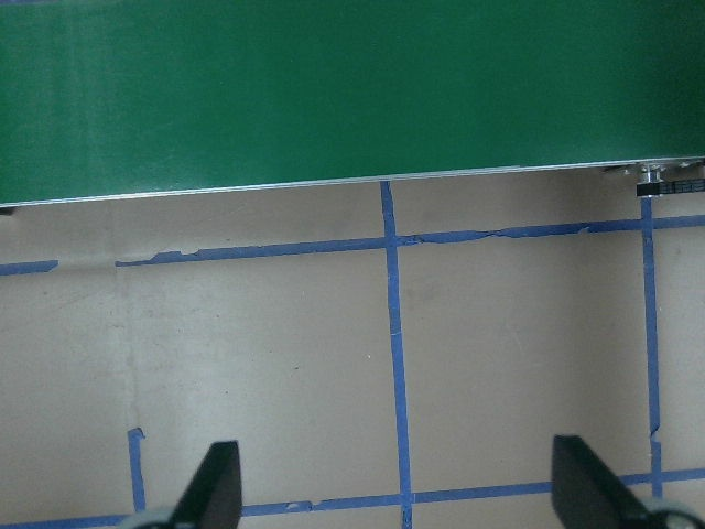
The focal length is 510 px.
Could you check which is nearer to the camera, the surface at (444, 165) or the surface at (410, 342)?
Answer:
In this photo, of the surface at (444, 165) and the surface at (410, 342), the one closer to the camera is the surface at (444, 165).
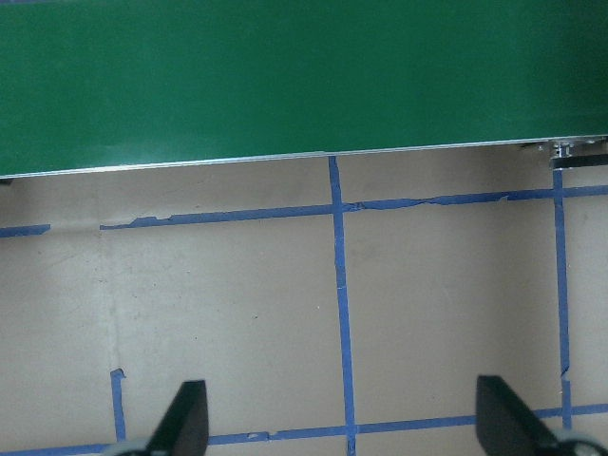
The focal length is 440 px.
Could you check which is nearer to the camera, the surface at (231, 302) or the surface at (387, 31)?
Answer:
In this photo, of the surface at (231, 302) and the surface at (387, 31), the one closer to the camera is the surface at (387, 31).
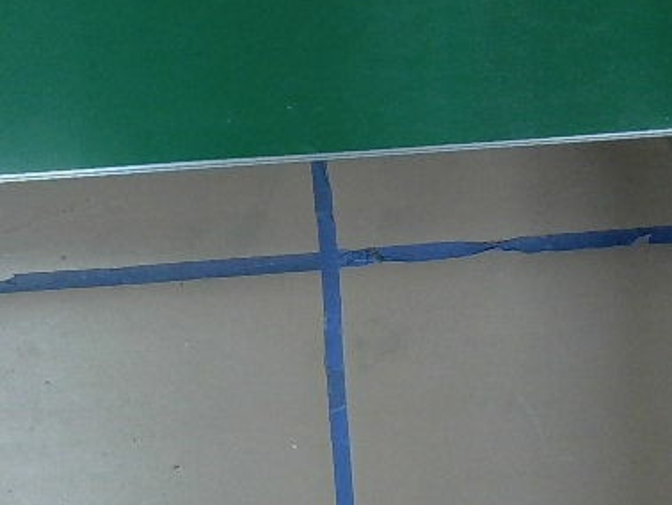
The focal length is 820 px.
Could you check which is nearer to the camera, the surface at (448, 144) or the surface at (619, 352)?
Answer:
In this photo, of the surface at (448, 144) and the surface at (619, 352), the one closer to the camera is the surface at (448, 144).
